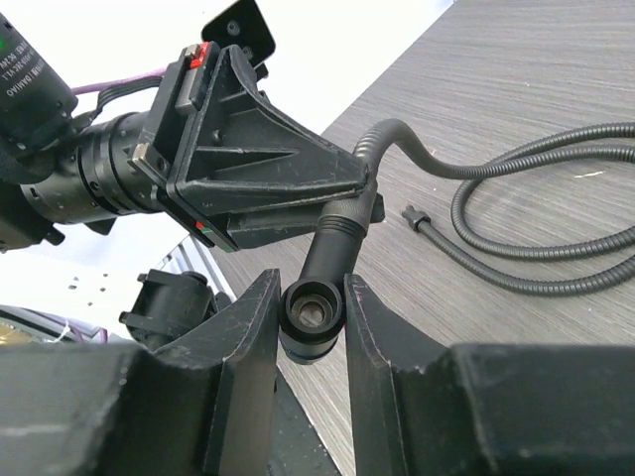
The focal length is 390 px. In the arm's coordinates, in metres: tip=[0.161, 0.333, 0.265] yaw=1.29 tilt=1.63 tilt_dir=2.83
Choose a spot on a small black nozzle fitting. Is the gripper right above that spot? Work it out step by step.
Small black nozzle fitting: pixel (316, 307)
Spot straight below the gripper: (311, 284)
Gap right in the image ≈ 0.004 m
Gap up in the image ≈ -0.013 m
Image right, in the arm's axes = (cos(yaw), sin(yaw)) = (cos(1.29), sin(1.29)) = (0.277, 0.961)
Image up, in the arm's axes = (-sin(yaw), cos(yaw)) = (-0.961, 0.277)
Move = gap right × image right + gap up × image up = 0.004 × (0.277, 0.961) + (-0.013) × (-0.961, 0.277) = (0.014, 0.000) m
Target = tip + move = (0.161, 0.333) + (0.014, 0.000) = (0.175, 0.333) m
Length of the move = √(0.014² + 0.000²) = 0.014 m
Lined up (within 0.02 m)? 0.014 < 0.02, so yes
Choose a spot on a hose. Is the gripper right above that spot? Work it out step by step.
Hose: pixel (536, 250)
Spot straight below the gripper: (311, 284)
Gap right in the image ≈ 0.094 m
Gap up in the image ≈ 0.147 m
Image right, in the arm's axes = (cos(yaw), sin(yaw)) = (cos(1.29), sin(1.29)) = (0.277, 0.961)
Image up, in the arm's axes = (-sin(yaw), cos(yaw)) = (-0.961, 0.277)
Move = gap right × image right + gap up × image up = 0.094 × (0.277, 0.961) + 0.147 × (-0.961, 0.277) = (-0.115, 0.131) m
Target = tip + move = (0.161, 0.333) + (-0.115, 0.131) = (0.046, 0.464) m
Length of the move = √((-0.115)² + 0.131²) = 0.174 m
Lined up (within 0.02 m)? 0.174 ≥ 0.02, so no
